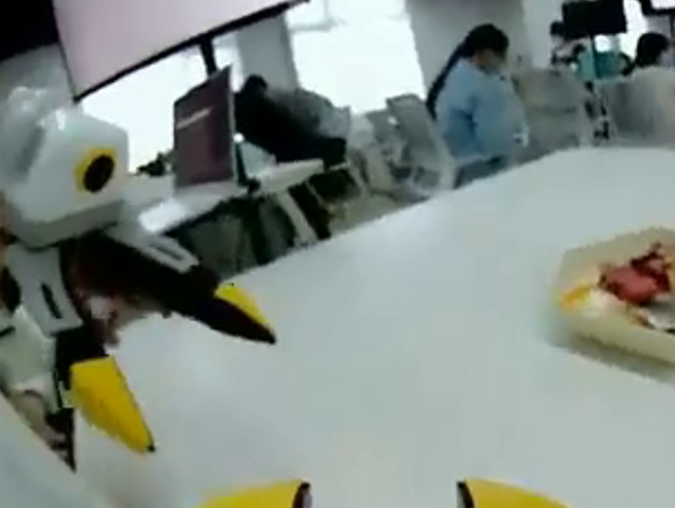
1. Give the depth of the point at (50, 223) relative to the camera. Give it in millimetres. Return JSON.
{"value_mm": 218}
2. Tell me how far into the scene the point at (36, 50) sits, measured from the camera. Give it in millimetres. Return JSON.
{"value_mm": 3554}
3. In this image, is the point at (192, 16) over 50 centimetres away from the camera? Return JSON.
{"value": true}
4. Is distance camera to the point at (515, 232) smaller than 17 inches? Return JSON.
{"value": false}
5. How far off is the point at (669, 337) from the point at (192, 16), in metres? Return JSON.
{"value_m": 0.893}
